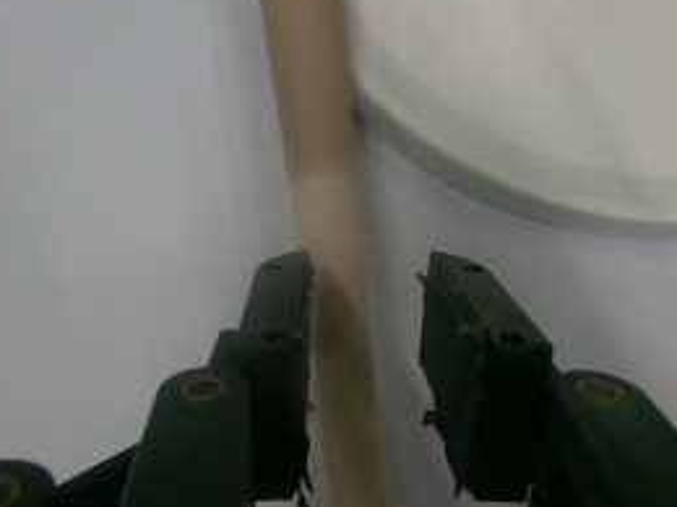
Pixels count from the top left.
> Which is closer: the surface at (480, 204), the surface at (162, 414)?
The surface at (162, 414).
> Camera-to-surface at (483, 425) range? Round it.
~3 inches.
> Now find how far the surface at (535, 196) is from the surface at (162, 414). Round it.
~4 inches.
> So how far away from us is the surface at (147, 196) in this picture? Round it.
~6 inches.
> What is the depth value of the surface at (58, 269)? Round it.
~5 inches.
